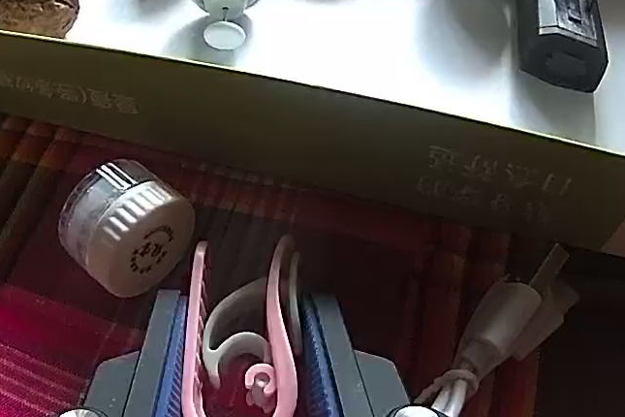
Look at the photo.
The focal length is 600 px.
From where the picture was taken, the small jar at pixel (x=126, y=225) is about 0.12 m away.
From where the picture was taken, the pink clip at pixel (x=271, y=382) is about 0.10 m away.
The real-world width of the small jar at pixel (x=126, y=225) is close to 0.03 m.
Measured in 3D, the distance from the small jar at pixel (x=126, y=225) to the pink clip at pixel (x=271, y=382) is 0.04 m.
